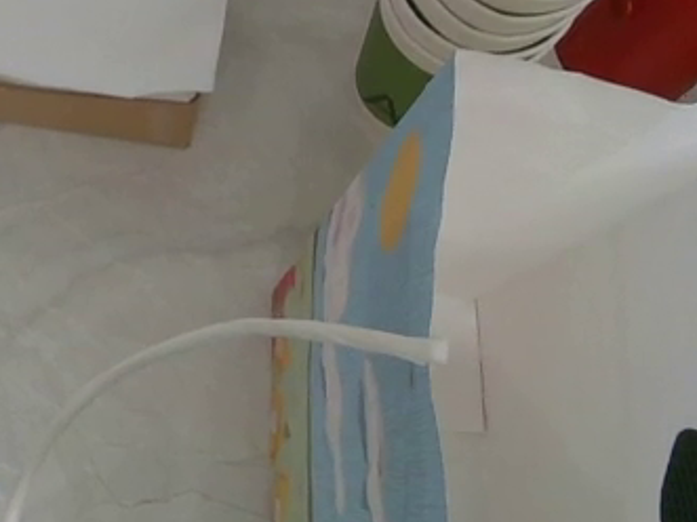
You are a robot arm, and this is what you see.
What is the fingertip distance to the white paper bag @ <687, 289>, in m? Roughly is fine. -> 0.22
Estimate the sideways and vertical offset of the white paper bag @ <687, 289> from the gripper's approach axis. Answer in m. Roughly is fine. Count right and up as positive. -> 0.14, -0.08
